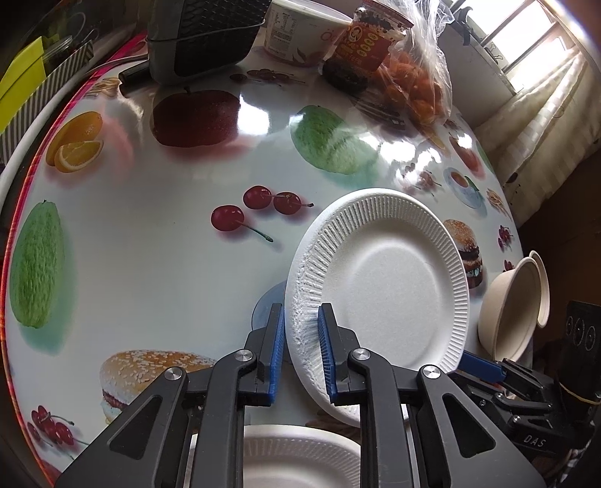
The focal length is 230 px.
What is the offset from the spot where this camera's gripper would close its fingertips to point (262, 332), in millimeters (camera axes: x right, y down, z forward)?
(-15, -1, -37)

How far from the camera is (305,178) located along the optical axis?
0.17 meters

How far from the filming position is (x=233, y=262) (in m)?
0.13

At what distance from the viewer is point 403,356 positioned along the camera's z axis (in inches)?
5.75

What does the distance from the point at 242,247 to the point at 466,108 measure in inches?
30.45

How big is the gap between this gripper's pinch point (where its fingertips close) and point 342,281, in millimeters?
34

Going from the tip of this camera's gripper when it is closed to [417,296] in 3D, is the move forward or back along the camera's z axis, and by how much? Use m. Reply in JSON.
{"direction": "forward", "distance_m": 0.033}

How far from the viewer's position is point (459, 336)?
0.523 feet

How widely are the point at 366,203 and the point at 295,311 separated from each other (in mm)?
86

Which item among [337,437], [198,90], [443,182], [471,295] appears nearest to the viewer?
[337,437]

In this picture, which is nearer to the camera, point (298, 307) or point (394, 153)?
point (298, 307)

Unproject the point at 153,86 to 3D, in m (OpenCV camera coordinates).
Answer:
(-0.142, -0.162, 0.149)

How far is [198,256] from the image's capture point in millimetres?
126

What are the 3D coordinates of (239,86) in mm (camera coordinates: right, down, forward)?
(-59, -165, 181)

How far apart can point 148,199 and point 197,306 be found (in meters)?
0.08

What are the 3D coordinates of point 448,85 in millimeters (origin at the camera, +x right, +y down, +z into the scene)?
(243, -269, 240)

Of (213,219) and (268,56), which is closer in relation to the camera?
(213,219)

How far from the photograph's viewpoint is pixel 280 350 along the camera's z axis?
0.288ft

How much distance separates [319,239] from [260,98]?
6.13 inches

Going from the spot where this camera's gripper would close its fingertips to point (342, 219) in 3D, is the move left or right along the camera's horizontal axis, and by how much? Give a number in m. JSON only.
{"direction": "right", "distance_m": 0.027}

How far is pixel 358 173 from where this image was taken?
191mm

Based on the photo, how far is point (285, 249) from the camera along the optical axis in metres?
0.15

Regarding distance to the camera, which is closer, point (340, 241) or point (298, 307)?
point (298, 307)

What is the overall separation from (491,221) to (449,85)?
0.773 feet

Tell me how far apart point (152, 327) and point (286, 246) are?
96 millimetres

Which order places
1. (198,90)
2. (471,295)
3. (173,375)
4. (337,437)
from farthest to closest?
(471,295) → (198,90) → (337,437) → (173,375)

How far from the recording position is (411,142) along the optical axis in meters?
0.25
